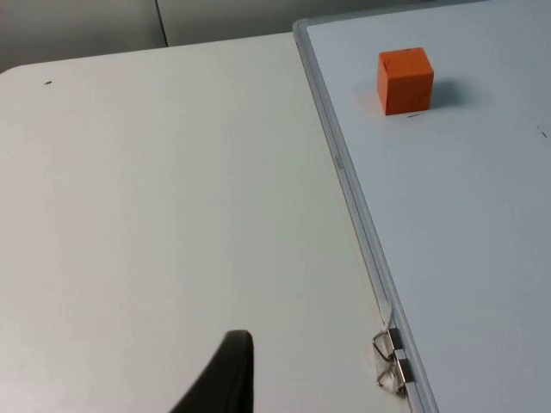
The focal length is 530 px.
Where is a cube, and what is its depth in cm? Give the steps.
Pixel: (405, 82)
Endpoints: (401, 49), (409, 112)
Apparent size = √((409 - 401)² + (112 - 49)²) = 64 px
Actual size ≈ 7.0 cm
Distance from the camera = focal length · actual size / apparent size = 530 · 7.0 / 64 = 58.0 cm
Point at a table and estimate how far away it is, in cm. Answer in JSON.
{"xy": [154, 214], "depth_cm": 53.8}
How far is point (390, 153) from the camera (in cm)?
56.4
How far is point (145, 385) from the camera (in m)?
0.42
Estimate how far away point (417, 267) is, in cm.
46.7
